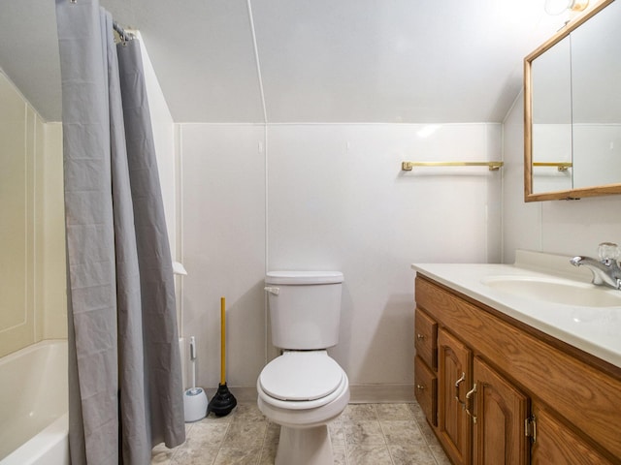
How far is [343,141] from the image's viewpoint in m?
1.71

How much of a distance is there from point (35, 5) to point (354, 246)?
1.77 meters

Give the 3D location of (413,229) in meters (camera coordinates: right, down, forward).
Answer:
(0.62, -0.02, 1.72)

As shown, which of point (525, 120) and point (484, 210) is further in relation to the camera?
point (484, 210)

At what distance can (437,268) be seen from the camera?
1.39m

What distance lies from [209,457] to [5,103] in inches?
73.5

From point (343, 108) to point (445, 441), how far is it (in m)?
1.69

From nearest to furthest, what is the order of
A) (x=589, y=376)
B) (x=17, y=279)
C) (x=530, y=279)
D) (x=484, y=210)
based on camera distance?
(x=589, y=376) < (x=530, y=279) < (x=17, y=279) < (x=484, y=210)

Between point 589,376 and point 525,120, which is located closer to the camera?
point 589,376

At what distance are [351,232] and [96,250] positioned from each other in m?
1.24

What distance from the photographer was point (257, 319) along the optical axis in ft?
5.64

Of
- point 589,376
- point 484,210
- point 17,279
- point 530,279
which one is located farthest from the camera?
point 484,210

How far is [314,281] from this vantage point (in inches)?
60.4

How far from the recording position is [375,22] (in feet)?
4.27

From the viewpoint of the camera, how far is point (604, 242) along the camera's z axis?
3.57ft

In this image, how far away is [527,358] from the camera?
28.8 inches

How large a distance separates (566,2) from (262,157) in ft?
5.01

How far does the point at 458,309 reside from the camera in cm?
108

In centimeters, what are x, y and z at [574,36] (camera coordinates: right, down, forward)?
(109, -81, 117)

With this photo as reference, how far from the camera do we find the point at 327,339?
155 cm

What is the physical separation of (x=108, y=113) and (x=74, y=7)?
0.30 metres

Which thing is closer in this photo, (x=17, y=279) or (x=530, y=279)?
(x=530, y=279)

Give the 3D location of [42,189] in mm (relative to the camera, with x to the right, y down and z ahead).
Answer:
(-1382, -222, 1465)
